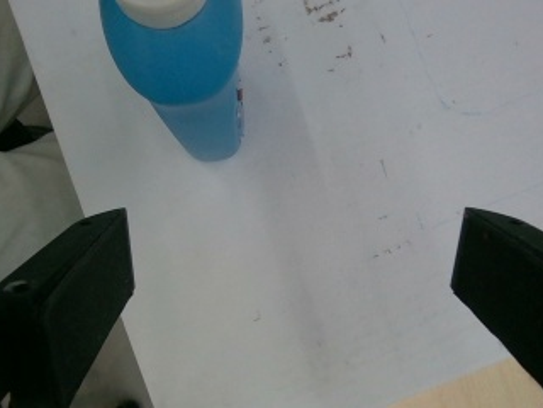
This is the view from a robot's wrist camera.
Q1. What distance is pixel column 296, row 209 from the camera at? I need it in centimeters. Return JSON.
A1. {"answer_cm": 29.8}

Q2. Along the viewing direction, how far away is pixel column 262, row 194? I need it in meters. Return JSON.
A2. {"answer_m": 0.296}

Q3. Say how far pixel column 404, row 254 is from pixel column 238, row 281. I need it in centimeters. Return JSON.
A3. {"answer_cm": 13.6}

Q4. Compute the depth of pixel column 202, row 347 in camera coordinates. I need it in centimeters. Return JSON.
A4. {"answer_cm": 29.0}

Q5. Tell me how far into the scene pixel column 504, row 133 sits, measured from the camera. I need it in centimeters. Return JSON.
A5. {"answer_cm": 31.2}

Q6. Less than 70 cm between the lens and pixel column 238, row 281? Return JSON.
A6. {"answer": true}

